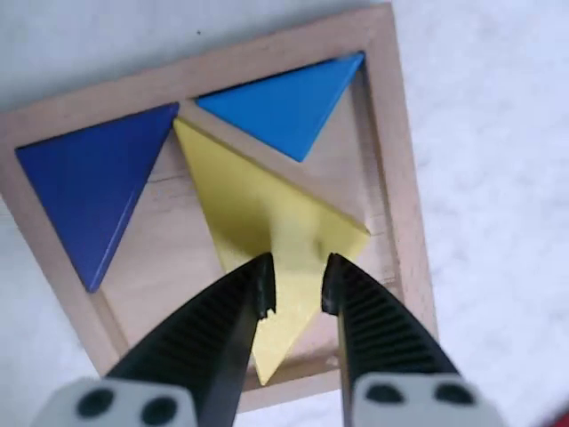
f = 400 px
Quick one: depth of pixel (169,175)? 0.129 m
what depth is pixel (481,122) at 0.128 m
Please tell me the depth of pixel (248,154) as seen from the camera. 0.130 m
